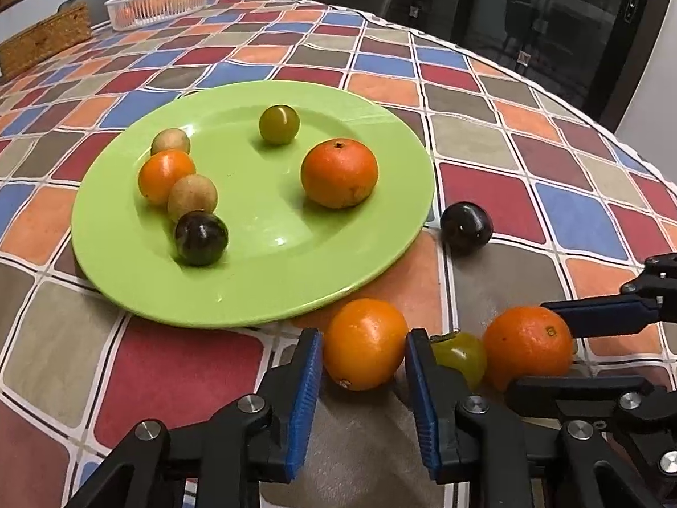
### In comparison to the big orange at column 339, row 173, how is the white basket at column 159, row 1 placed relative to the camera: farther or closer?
farther

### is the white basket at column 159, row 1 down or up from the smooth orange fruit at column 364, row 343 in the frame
up

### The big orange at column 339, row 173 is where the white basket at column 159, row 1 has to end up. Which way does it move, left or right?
right

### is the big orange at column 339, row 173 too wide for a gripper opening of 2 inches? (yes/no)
No

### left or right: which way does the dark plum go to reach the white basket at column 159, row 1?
left

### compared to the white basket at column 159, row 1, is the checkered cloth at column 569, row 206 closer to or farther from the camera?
closer

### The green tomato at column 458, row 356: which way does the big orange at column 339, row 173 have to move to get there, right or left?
right

